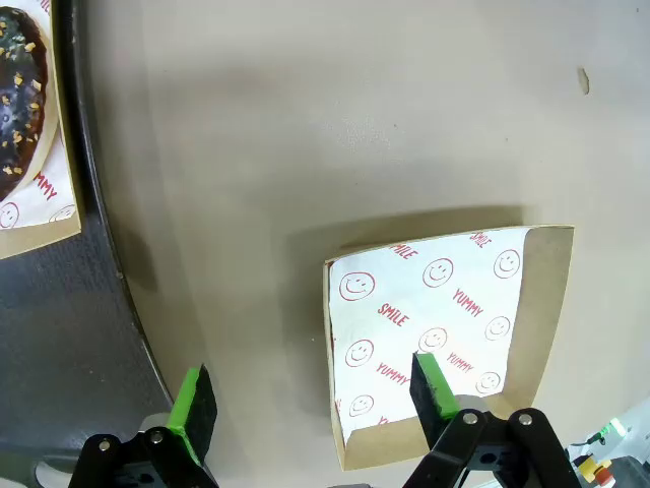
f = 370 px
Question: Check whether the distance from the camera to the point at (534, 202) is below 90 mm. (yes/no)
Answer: No.

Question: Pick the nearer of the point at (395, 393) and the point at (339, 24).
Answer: The point at (339, 24).

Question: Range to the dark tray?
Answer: 168 mm.

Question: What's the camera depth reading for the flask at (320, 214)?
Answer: Not in view.

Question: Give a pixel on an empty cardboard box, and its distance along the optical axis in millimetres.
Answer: (543, 305), 187 mm

